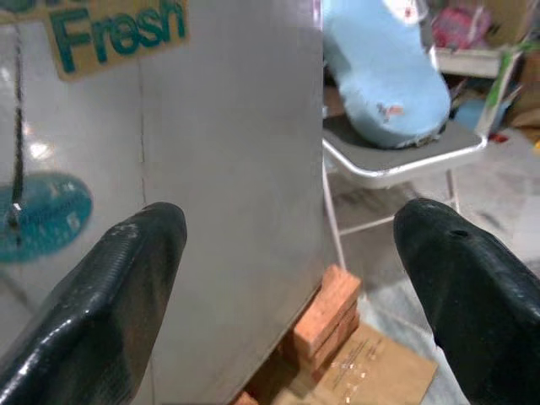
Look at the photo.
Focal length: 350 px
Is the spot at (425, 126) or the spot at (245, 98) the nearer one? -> In this photo, of the spot at (425, 126) and the spot at (245, 98), the one closer to the camera is the spot at (245, 98).
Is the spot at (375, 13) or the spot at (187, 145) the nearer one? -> In this photo, of the spot at (375, 13) and the spot at (187, 145), the one closer to the camera is the spot at (187, 145).
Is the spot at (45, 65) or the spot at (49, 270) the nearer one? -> In this photo, of the spot at (45, 65) and the spot at (49, 270), the one closer to the camera is the spot at (45, 65).
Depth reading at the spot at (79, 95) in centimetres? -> In camera coordinates, the spot at (79, 95) has a depth of 24.9 cm.
